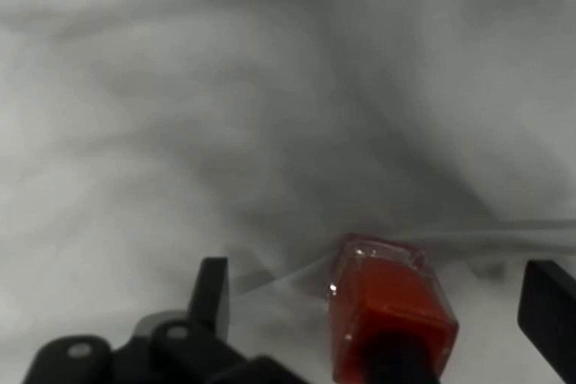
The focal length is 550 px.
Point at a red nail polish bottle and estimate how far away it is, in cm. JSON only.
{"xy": [394, 303], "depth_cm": 14.2}
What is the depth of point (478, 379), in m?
0.19
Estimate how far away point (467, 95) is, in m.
0.16
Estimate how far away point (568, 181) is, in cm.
16.8
